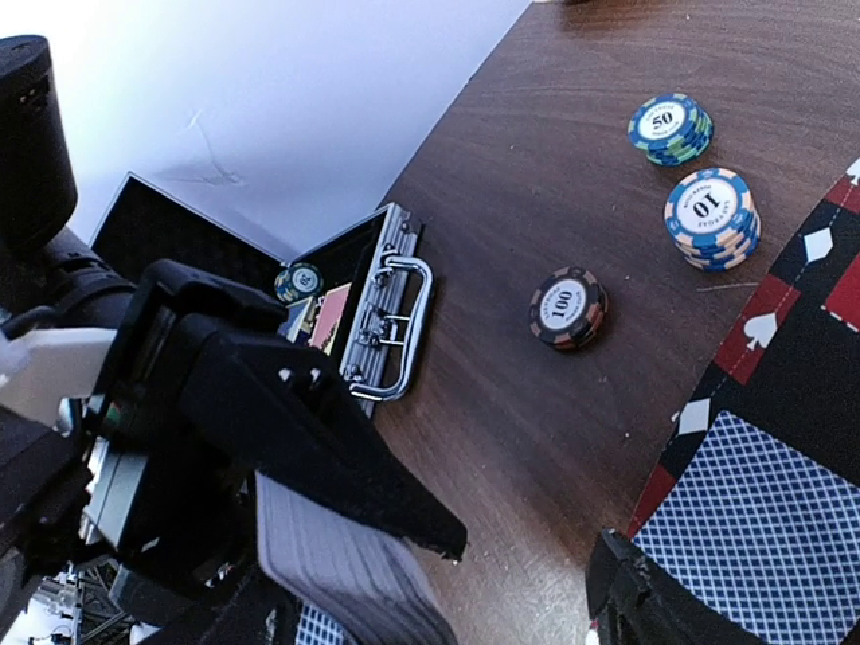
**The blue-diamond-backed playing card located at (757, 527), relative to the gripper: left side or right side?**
right

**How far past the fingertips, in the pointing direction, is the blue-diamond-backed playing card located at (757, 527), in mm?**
around 15 mm

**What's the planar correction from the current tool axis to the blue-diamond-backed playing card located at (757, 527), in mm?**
right: 104 mm / down: 22 mm

